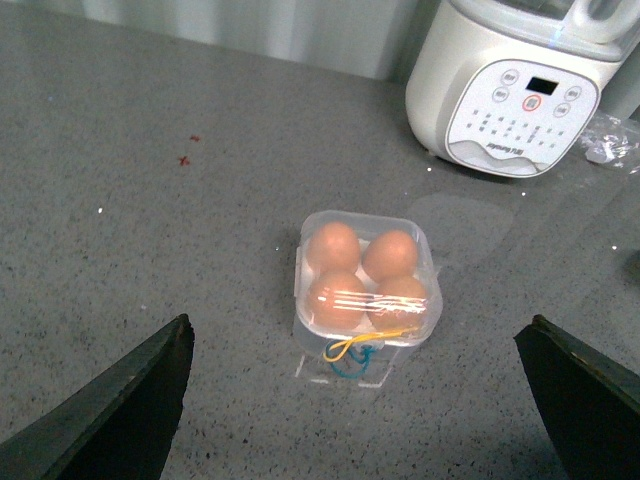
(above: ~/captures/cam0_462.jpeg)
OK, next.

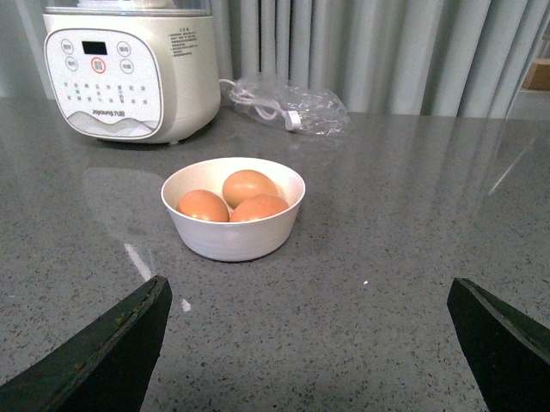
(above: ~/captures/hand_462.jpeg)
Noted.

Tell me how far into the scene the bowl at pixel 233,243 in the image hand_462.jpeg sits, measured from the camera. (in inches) 9.9
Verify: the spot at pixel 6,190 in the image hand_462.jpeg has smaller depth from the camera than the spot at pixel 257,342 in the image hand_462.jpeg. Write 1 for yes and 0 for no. 0
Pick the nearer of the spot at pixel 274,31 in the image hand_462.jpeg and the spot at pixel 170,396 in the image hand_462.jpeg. spot at pixel 170,396 in the image hand_462.jpeg
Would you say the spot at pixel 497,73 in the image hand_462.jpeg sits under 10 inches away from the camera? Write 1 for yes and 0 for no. 0
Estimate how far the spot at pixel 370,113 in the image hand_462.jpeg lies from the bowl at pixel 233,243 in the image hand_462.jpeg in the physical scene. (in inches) 20.6
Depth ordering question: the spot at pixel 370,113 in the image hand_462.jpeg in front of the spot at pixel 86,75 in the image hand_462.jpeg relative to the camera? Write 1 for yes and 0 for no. 0
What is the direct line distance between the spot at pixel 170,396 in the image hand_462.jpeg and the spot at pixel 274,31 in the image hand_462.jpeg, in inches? 24.2
